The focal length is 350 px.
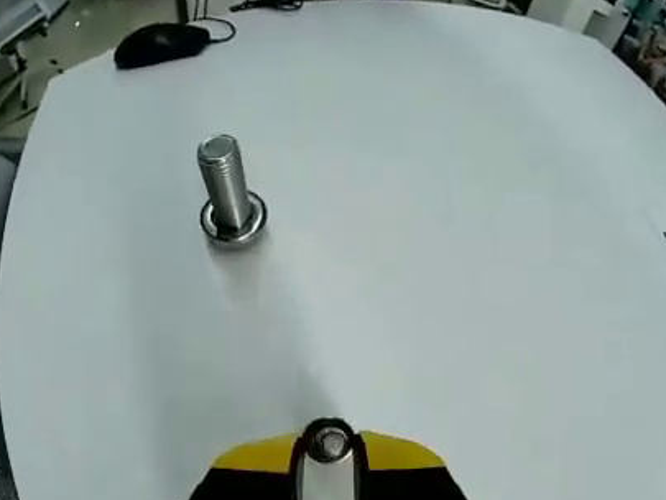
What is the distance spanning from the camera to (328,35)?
0.34m

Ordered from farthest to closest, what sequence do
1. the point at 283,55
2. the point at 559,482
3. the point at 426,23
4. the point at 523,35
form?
the point at 523,35
the point at 426,23
the point at 283,55
the point at 559,482

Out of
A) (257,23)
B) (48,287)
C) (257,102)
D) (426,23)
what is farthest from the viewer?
(426,23)

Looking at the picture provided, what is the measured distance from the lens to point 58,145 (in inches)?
9.28

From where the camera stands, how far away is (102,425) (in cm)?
13.3

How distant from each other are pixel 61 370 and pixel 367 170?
9.11 inches

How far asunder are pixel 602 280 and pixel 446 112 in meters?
0.19

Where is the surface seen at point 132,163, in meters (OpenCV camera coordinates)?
(-0.148, -0.068, 0.223)

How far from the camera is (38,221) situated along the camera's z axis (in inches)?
7.60

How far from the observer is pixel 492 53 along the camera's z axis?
369 millimetres

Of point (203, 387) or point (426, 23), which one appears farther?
point (426, 23)

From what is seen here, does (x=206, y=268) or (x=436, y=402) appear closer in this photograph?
(x=436, y=402)

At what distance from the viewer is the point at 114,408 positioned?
139 mm

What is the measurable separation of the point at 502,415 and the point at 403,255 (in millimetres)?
107

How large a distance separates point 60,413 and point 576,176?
0.43 m

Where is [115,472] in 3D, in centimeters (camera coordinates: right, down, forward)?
(-10.9, 11.0, 12.2)

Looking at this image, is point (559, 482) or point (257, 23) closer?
point (559, 482)

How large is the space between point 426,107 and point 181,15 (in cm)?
282.6

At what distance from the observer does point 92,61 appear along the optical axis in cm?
31.8

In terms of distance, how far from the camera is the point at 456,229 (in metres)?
0.21

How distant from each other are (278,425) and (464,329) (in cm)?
11.0

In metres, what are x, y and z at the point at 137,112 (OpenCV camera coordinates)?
(-0.170, -0.127, 0.256)

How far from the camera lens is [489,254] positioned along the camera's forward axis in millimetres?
205
